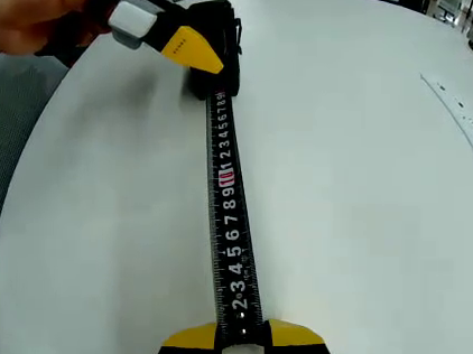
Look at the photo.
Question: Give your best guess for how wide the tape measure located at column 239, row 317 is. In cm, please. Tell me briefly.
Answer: The tape measure located at column 239, row 317 is approximately 2.2cm in width.

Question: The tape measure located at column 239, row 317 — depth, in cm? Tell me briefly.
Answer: Looking through the camera, the tape measure located at column 239, row 317 is about 11.0cm away.

